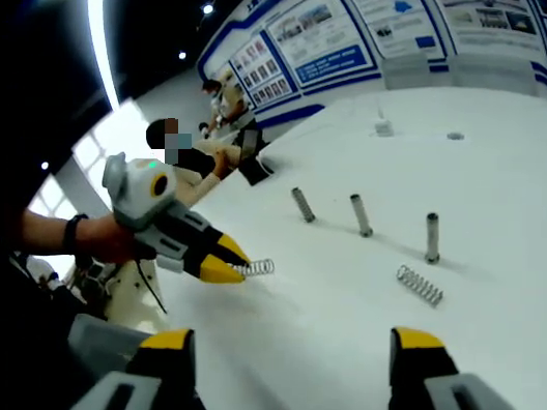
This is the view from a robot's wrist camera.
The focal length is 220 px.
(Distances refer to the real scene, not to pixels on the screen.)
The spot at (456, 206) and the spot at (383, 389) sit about 22.6 cm from each other.
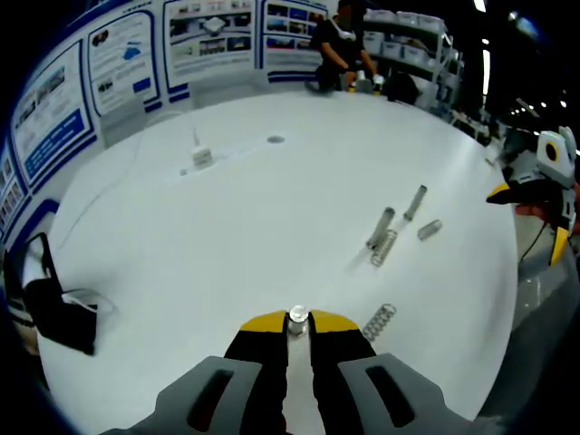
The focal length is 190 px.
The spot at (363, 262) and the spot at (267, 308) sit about 11.4 cm from each other.
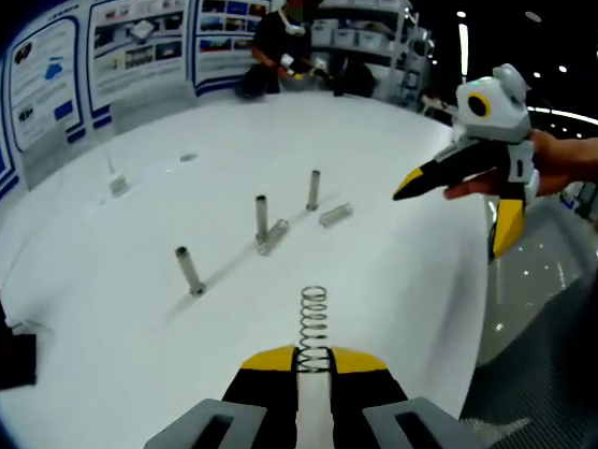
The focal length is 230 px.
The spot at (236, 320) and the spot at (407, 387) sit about 16.6 cm from each other.
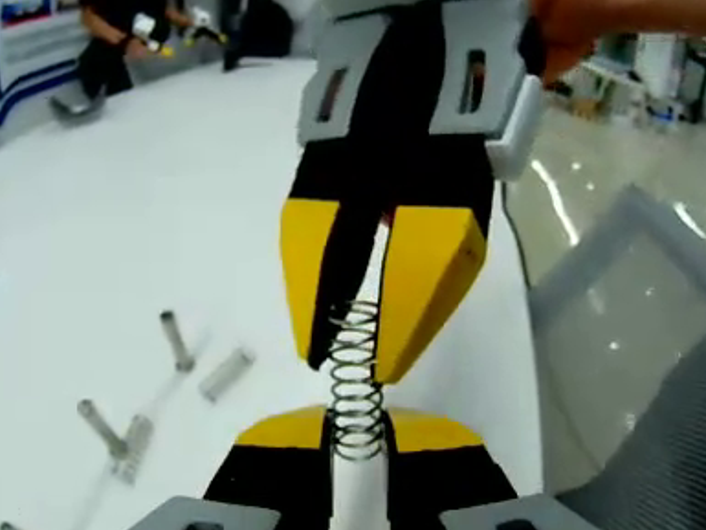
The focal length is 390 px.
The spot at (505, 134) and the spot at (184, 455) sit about 26.2 cm from each other.
